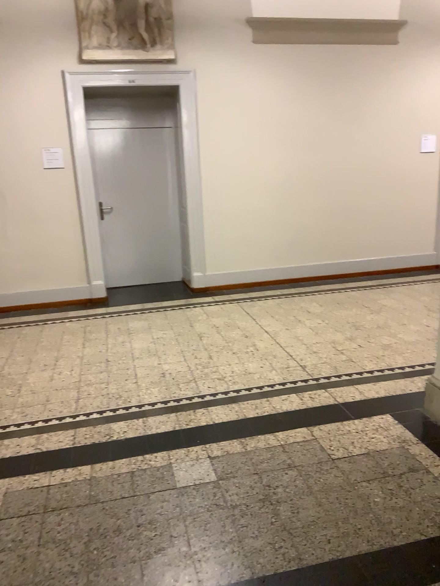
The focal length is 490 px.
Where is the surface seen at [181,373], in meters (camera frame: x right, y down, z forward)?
(-0.28, 0.65, 3.64)

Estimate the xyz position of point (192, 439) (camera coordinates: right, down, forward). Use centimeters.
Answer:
(-15, 86, 274)

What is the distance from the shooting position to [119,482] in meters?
2.38

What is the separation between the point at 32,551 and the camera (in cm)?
199

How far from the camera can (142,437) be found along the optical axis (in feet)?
9.16

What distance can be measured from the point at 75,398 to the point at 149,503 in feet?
4.24

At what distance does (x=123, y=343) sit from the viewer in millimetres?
4324

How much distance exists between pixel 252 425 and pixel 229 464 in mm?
408

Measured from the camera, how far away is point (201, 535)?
2.01 meters

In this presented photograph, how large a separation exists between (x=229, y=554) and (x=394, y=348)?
2.49 meters

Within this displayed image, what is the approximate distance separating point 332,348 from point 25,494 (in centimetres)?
254

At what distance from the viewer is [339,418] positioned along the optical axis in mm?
2885

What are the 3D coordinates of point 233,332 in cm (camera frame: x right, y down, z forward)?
(13, 42, 447)

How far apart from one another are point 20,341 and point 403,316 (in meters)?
3.62

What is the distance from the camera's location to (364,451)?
2.56 metres

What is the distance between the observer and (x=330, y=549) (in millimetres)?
1907

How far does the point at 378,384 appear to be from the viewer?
3293mm

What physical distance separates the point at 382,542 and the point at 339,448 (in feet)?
2.21
